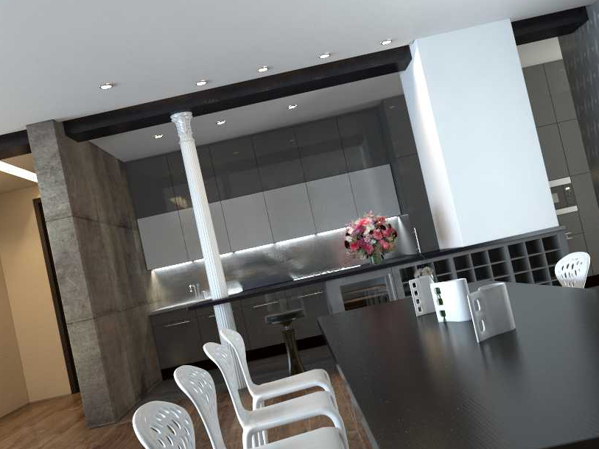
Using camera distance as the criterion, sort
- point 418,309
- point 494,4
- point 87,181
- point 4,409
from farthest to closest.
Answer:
1. point 4,409
2. point 87,181
3. point 494,4
4. point 418,309

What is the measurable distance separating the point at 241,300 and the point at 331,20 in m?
4.20

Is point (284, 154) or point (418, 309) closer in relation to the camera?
point (418, 309)

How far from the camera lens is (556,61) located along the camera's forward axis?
8718mm

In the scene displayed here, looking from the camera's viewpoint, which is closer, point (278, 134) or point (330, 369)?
point (330, 369)

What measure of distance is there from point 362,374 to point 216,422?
2.23ft

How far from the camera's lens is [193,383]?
2333mm

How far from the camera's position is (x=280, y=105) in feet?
25.6

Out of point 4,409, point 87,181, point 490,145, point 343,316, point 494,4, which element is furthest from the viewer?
point 4,409

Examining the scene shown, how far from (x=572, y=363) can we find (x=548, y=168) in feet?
24.6

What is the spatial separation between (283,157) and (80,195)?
3171mm

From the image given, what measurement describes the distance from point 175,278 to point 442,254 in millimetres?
4353

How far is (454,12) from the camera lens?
587cm

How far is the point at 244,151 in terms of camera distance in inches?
355

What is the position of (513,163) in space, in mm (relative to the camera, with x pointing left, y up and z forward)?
(-2054, 581, 6346)

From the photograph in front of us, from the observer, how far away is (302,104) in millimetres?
7976

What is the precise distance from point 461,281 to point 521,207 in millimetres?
3820

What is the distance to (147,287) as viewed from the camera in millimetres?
8746

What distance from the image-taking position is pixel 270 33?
535 cm

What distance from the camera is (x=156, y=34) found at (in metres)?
4.83

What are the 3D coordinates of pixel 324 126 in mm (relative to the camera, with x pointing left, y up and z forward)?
(-343, 1354, 9049)

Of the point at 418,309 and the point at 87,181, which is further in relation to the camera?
the point at 87,181

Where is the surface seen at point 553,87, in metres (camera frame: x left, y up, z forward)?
(-3.32, 1.80, 8.70)
